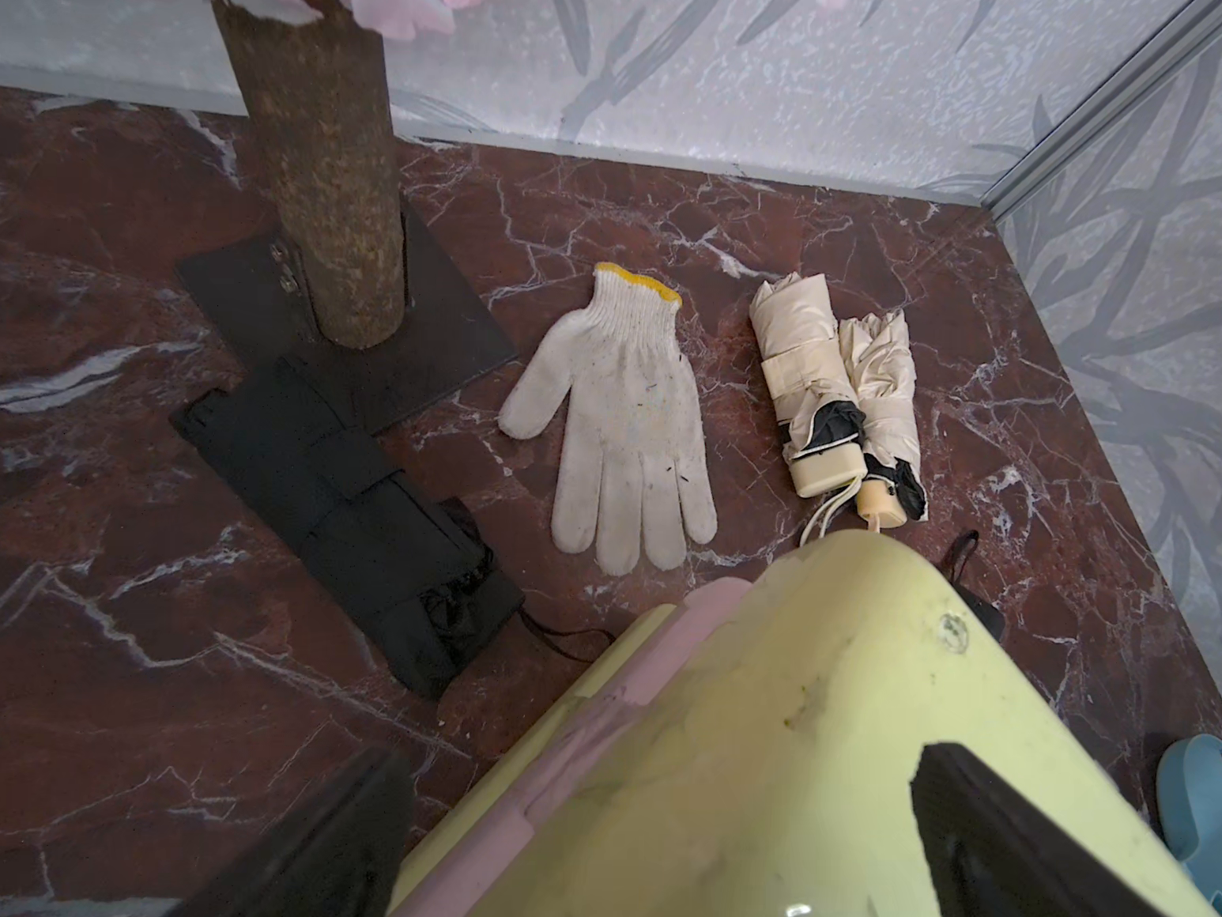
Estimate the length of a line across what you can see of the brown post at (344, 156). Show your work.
Real size ~ 5.3 cm
Edge pixels: (270, 180), (393, 141)
Apparent size = sqrt((393 - 270)**2 + (180 - 141)**2) = 129 px
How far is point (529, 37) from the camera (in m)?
0.402
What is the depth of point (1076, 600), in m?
0.510
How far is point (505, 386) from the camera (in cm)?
36.5
